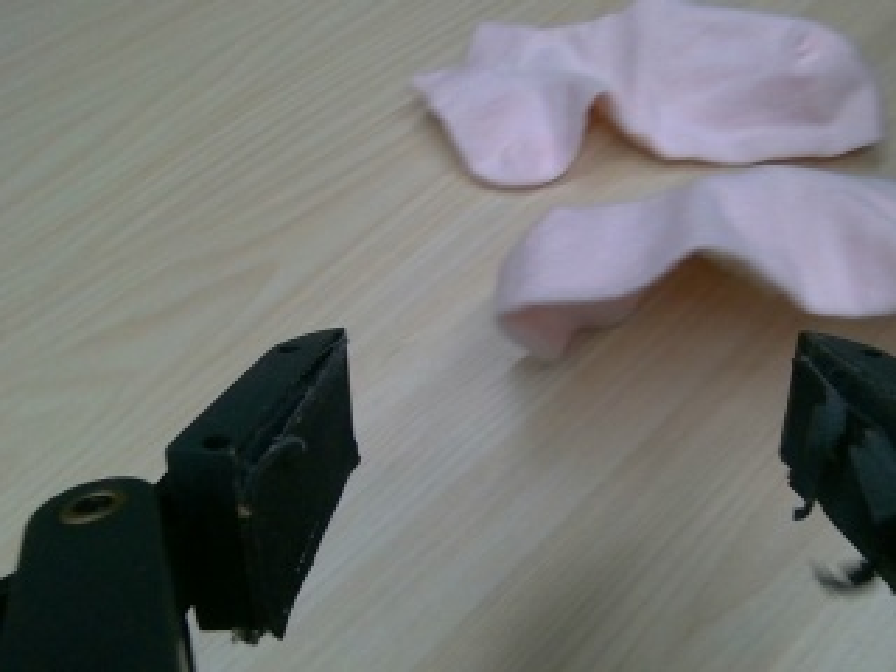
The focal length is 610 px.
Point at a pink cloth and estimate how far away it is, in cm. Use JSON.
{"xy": [740, 88], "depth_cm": 22.9}
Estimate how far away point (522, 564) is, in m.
0.155
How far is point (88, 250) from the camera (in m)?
0.222
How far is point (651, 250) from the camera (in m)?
0.157
